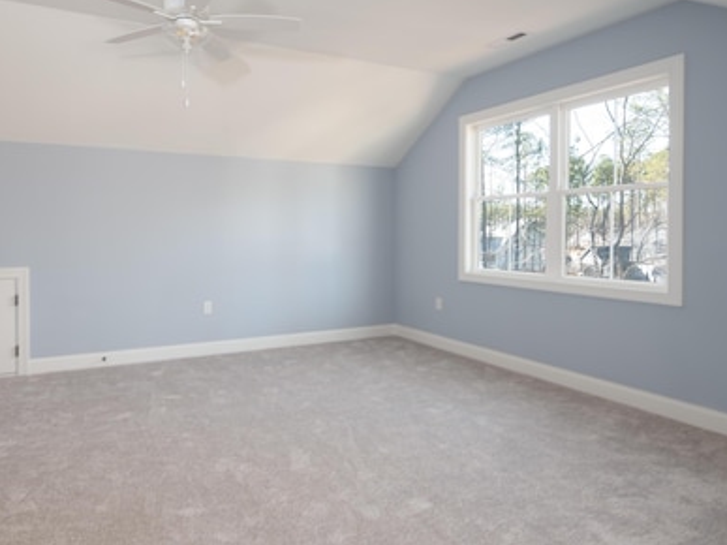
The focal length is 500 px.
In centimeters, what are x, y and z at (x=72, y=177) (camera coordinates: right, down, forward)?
(-261, -85, 405)

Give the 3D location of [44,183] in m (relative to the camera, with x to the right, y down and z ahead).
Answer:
(-2.80, -0.78, 3.92)

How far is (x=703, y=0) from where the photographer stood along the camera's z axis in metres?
3.03

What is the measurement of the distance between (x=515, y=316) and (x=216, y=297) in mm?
2802

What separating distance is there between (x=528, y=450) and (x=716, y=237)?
1.76 meters

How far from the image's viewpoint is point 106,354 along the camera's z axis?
426cm

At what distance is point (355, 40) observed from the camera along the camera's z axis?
150 inches

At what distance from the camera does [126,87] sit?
3686 millimetres

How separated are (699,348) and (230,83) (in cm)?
384

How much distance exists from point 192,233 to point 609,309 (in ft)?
11.8

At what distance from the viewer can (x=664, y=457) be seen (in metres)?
3.03

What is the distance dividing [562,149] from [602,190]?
1.62 ft

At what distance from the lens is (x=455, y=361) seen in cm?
491

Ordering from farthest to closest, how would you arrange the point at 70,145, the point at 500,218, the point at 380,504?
the point at 500,218 > the point at 70,145 > the point at 380,504

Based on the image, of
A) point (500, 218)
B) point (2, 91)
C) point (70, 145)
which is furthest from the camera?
point (500, 218)

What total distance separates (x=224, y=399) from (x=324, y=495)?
1.49m

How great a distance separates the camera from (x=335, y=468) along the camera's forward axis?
8.64 ft

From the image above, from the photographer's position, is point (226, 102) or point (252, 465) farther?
point (226, 102)

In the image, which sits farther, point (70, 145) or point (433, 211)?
point (433, 211)

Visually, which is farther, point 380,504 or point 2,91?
point 2,91

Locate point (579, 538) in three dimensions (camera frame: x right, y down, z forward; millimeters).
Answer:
(830, 1056, 2202)

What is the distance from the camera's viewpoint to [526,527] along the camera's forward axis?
2.25 metres

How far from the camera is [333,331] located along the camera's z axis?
569cm
